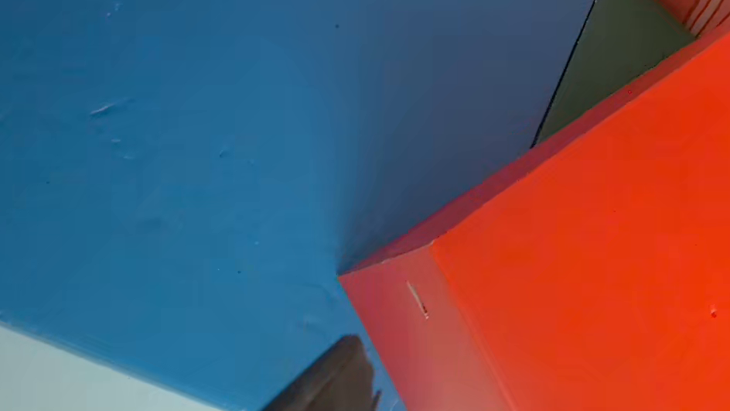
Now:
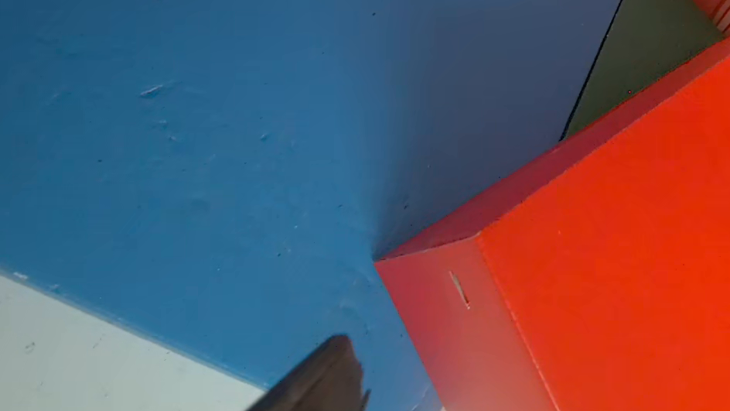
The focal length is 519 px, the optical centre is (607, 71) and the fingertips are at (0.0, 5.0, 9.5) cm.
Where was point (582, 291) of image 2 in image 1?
[542, 296]
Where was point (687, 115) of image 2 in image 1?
[650, 118]
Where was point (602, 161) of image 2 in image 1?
[567, 163]
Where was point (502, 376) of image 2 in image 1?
[463, 385]
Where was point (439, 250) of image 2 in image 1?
[397, 260]
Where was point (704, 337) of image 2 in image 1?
[670, 338]
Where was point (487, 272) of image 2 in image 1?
[443, 279]
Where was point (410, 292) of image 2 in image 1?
[373, 305]
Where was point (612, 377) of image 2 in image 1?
[572, 379]
